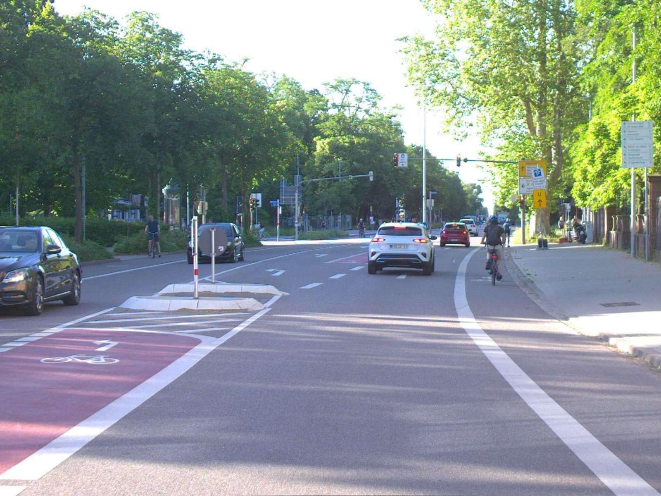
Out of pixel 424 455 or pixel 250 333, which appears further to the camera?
pixel 250 333

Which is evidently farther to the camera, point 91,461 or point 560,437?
point 560,437

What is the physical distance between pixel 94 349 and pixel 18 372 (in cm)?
245

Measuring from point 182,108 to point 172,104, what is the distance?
1.02 metres

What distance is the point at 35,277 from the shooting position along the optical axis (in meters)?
22.2

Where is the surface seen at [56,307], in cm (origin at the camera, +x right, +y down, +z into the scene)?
(-434, 94, 2246)

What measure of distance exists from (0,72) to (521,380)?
26.2 m

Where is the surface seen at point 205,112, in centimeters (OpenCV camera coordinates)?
(-585, -630, 6638)

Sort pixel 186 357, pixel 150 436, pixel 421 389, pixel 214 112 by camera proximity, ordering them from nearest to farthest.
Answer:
1. pixel 150 436
2. pixel 421 389
3. pixel 186 357
4. pixel 214 112

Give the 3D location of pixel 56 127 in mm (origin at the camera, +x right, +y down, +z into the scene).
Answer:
(-9051, -3967, 46883)

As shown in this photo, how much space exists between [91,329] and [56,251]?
16.7 ft

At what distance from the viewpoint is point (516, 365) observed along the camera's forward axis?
14.8 metres

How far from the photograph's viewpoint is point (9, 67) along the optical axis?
121ft

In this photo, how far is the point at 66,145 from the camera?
47.4 meters

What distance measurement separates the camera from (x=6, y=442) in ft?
30.8

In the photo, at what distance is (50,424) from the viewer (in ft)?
33.6

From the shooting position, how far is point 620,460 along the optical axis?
898 cm

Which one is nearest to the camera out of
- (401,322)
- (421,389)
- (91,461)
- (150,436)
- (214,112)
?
(91,461)

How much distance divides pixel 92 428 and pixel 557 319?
42.1ft

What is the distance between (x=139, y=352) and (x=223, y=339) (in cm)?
207

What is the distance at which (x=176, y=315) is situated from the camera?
836 inches

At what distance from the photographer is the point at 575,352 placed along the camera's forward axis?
1635cm

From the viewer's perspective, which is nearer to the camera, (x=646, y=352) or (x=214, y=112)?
(x=646, y=352)
